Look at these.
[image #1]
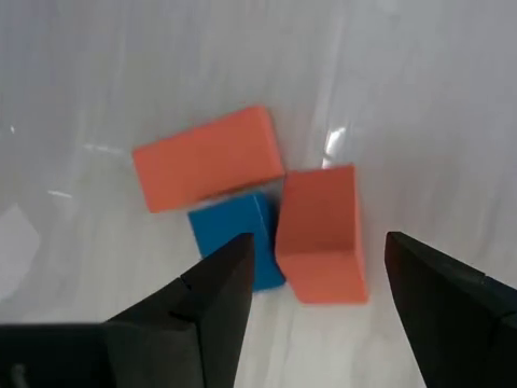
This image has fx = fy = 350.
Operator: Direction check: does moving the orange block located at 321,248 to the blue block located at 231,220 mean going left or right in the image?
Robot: left
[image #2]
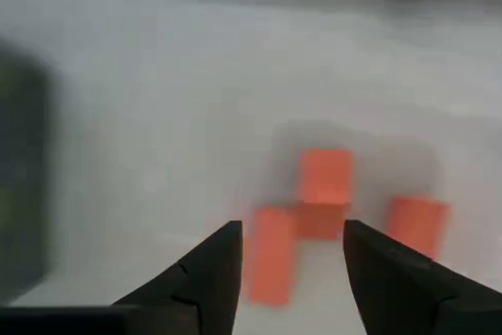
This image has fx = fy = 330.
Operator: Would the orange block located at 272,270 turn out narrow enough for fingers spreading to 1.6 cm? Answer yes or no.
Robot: no
